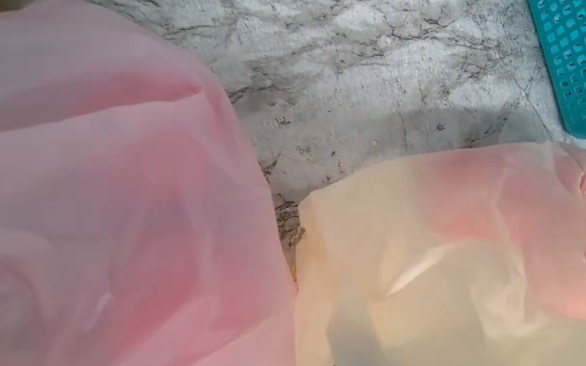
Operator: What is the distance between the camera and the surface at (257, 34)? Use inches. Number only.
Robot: 10.4
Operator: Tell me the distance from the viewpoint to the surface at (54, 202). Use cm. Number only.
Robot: 12.7
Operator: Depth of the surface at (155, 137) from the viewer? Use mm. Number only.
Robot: 146
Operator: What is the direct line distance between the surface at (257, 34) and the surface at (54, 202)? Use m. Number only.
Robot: 0.182
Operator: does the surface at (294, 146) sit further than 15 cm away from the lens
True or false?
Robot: True.
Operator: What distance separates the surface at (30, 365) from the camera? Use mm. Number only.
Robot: 118
